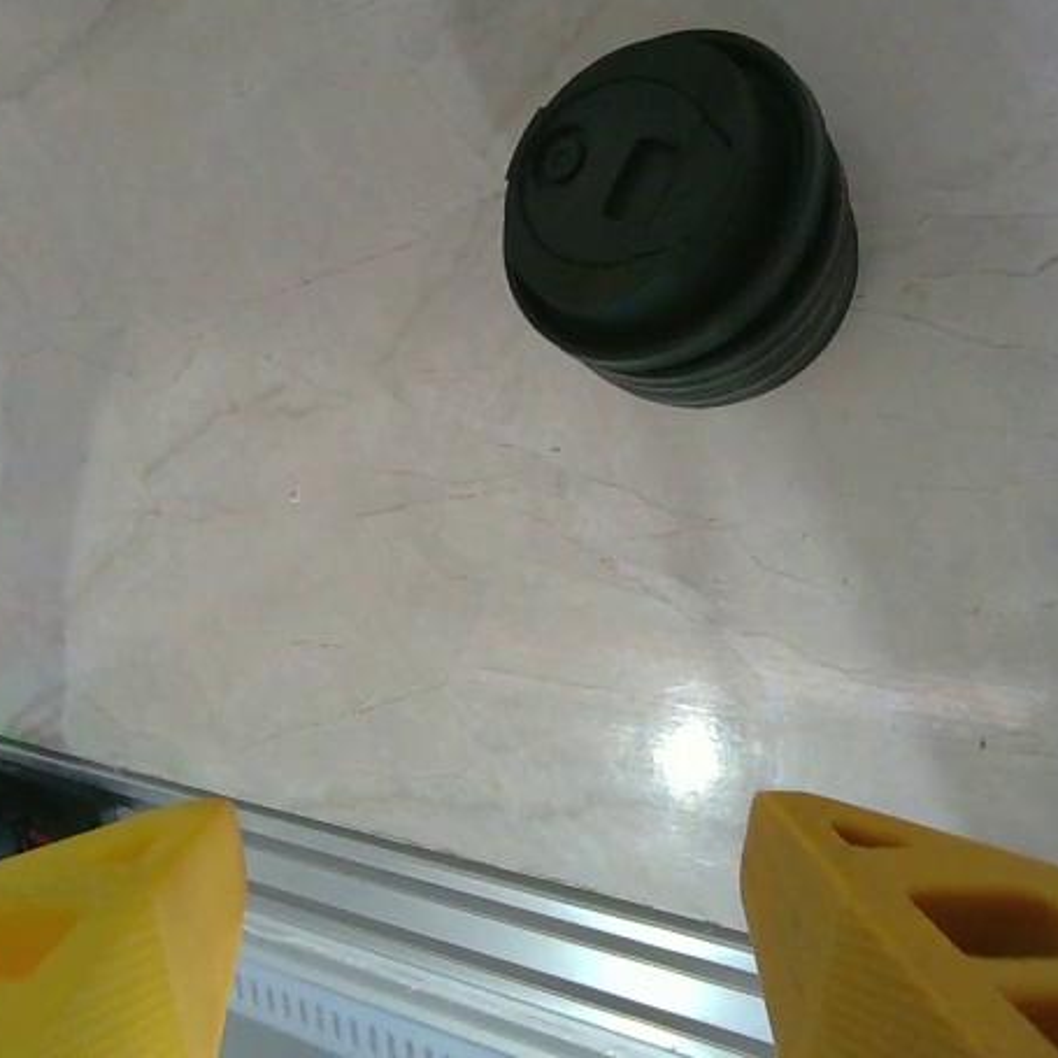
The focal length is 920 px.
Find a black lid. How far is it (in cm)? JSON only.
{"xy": [668, 180], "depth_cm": 21.9}
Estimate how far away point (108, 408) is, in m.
0.45
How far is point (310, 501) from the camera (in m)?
0.40
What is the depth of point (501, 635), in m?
0.37
